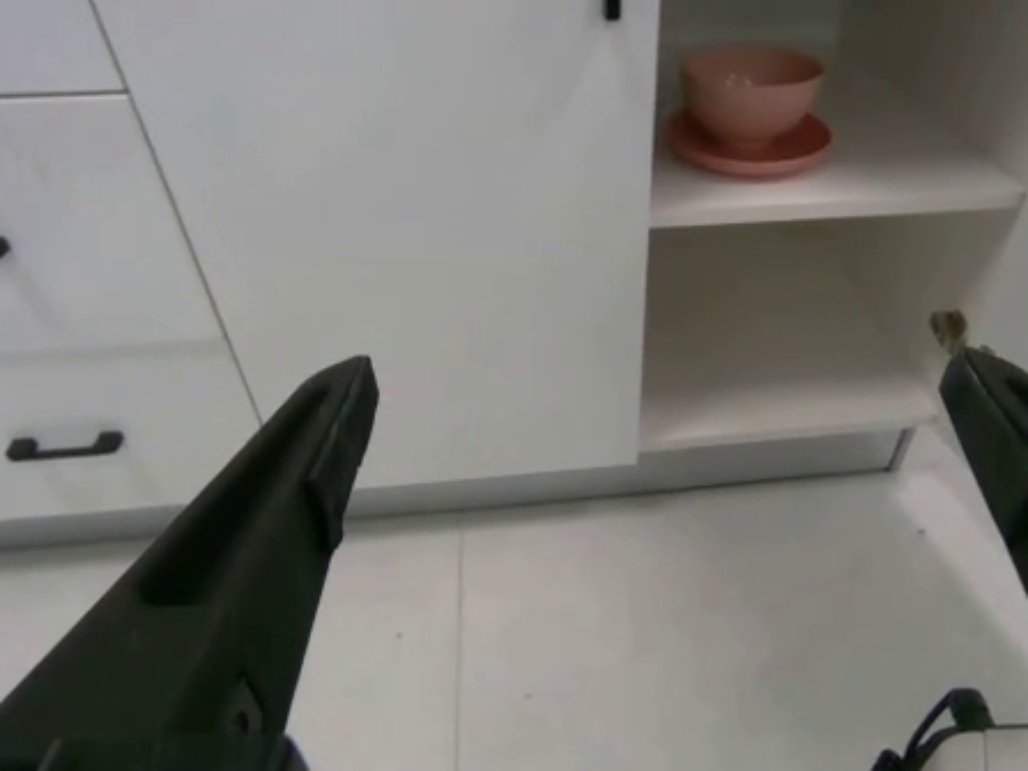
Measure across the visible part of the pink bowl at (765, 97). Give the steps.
Real size ≈ 12.7 cm
Edges: (686, 97), (815, 97)
Size in pixels = 815 - 686 = 129 px
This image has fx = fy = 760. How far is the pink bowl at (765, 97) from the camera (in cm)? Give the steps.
Distance from the camera = focal length · real size / size in pixels = 760 · 12.7 / 129 = 74.8 cm
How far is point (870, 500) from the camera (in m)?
0.972
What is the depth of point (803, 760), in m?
0.735
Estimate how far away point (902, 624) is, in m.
0.845
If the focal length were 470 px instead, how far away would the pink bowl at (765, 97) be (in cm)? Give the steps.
Distance from the camera = focal length · real size / size in pixels = 470 · 12.7 / 129 = 46.3 cm
